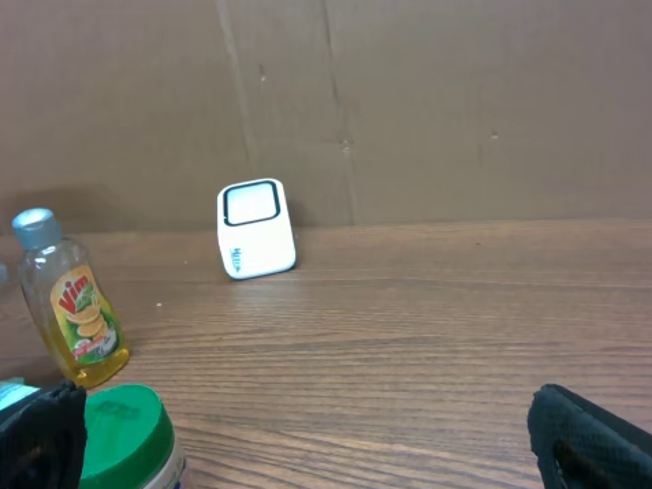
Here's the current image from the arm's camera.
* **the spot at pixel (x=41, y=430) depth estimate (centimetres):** 7.9
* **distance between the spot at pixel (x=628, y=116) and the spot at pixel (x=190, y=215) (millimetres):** 624
